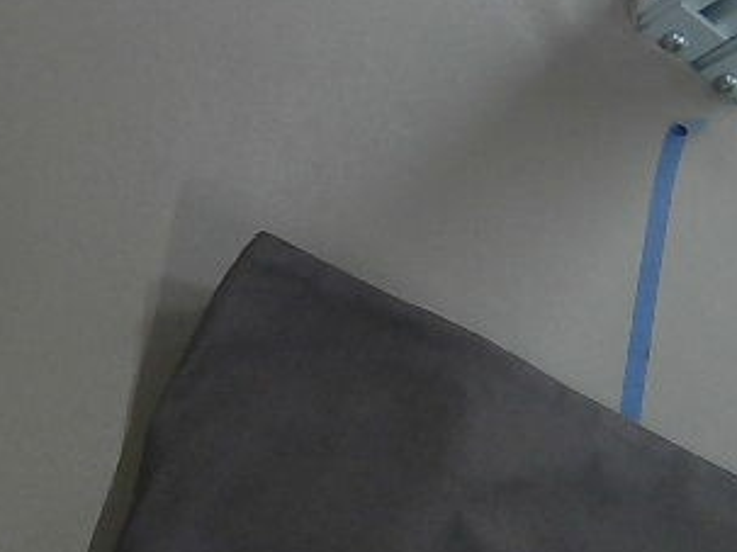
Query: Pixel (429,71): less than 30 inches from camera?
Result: Yep
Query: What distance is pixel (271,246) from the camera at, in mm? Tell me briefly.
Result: The range from the camera to pixel (271,246) is 342 millimetres.
